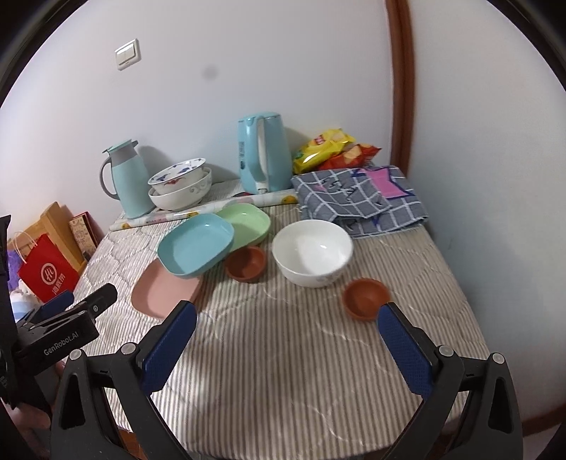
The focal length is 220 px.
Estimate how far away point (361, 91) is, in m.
0.51
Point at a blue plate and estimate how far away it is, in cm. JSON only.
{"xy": [201, 241], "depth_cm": 39.0}
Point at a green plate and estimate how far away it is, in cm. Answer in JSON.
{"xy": [250, 222], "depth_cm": 47.3}
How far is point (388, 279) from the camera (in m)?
0.33
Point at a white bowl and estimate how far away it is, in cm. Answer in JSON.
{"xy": [311, 251], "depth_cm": 36.9}
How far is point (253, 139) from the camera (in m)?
0.41
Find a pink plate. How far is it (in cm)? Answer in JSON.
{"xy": [158, 291], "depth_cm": 35.3}
